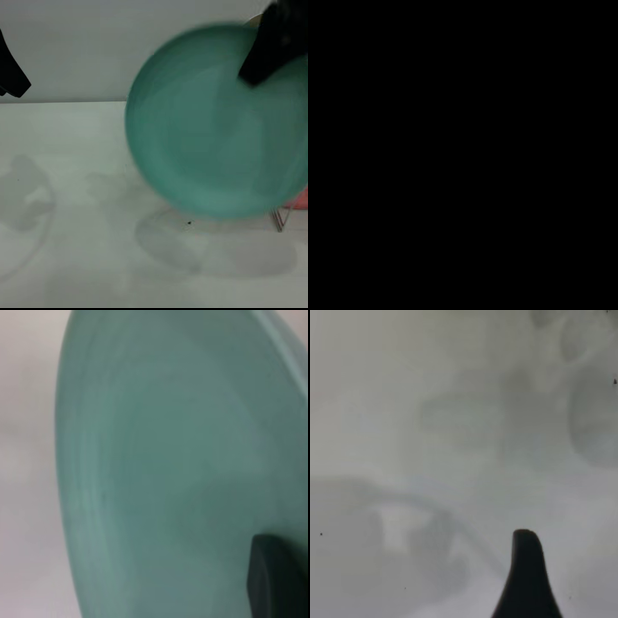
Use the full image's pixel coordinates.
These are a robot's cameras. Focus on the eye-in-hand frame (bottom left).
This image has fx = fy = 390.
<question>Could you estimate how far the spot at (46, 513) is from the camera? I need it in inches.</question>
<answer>13.6 in.</answer>
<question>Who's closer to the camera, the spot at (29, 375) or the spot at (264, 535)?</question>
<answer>The spot at (264, 535).</answer>
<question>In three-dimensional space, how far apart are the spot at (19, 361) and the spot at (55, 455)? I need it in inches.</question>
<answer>3.9 in.</answer>
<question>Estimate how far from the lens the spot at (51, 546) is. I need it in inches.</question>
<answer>13.5 in.</answer>
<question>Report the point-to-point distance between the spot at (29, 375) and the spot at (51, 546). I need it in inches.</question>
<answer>6.3 in.</answer>
